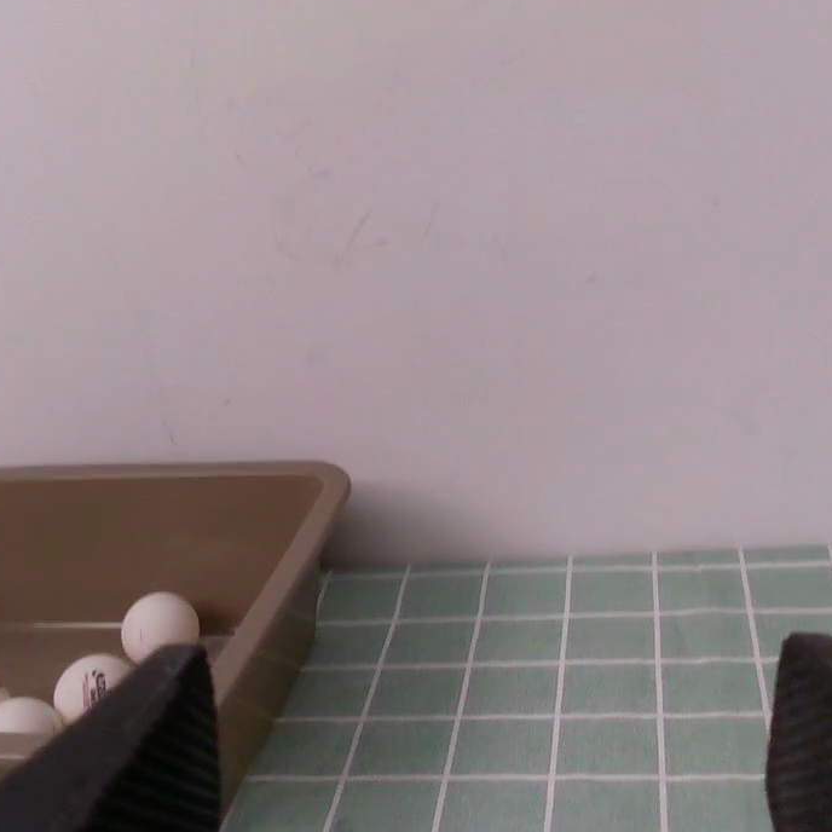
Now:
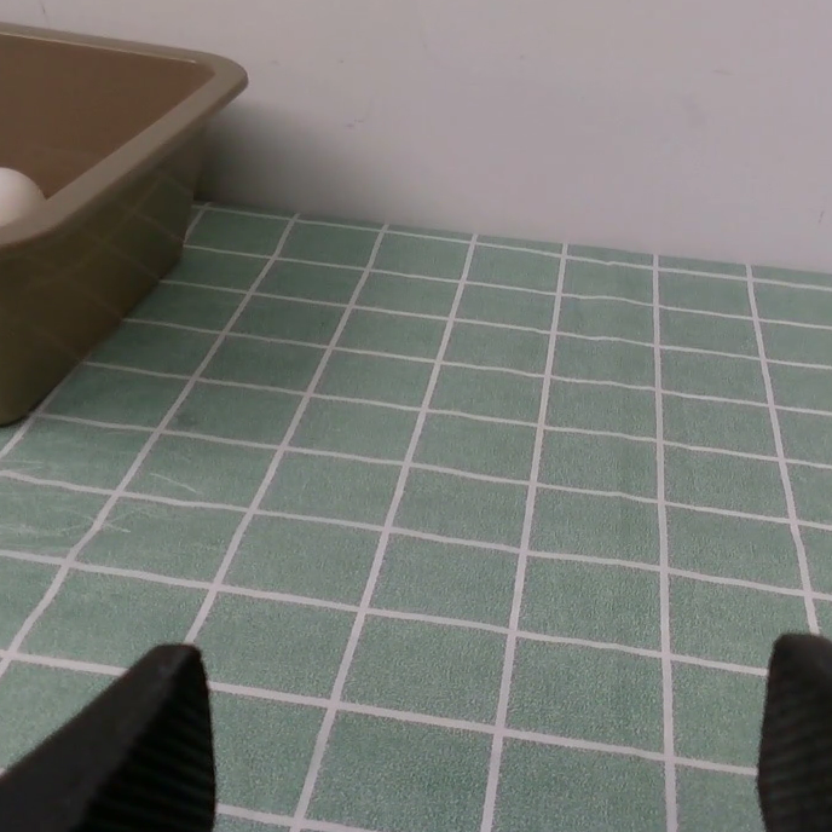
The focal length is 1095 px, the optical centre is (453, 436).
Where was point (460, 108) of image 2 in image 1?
[535, 458]
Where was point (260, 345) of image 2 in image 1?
[396, 725]
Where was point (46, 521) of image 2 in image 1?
out of view
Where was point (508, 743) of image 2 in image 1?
out of view
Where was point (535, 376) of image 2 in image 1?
[648, 717]
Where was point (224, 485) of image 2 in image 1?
out of view
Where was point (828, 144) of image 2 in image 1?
out of view
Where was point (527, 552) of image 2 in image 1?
out of view
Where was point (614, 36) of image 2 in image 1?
[660, 381]
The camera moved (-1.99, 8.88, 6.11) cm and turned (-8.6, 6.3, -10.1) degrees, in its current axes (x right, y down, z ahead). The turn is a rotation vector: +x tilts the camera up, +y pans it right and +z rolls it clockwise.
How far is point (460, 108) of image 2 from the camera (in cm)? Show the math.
Match in image 1: (535, 458)
Lens distortion: small
Corrected for the turn = (535, 458) rotated by (8.6, -6.3, 10.1) degrees = (424, 297)
Disparity in y = 297 - 108 = 189 px
Pixels from centre = 297 - 436 = -139 px
Depth = (focal length · move down - pixels from centre · move ahead) / disparity = (1095 · 8.88 - (-139) · 6.11) / 189 = (9723.6 - (-849.29)) / 189 = 10572.89 / 189 = 55.9 cm
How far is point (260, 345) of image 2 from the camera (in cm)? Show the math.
Match in image 1: (396, 725)
Lens distortion: small
Corrected for the turn = (396, 725) rotated by (8.6, -6.3, 10.1) degrees = (243, 533)
Disparity in y = 533 - 345 = 188 px
Pixels from centre = 533 - 436 = 97 px
Depth = (focal length · move down - pixels from centre · move ahead) / disparity = (1095 · 8.88 - 97 · 6.11) / 188 = (9723.6 - 592.67) / 188 = 9130.93 / 188 = 48.6 cm
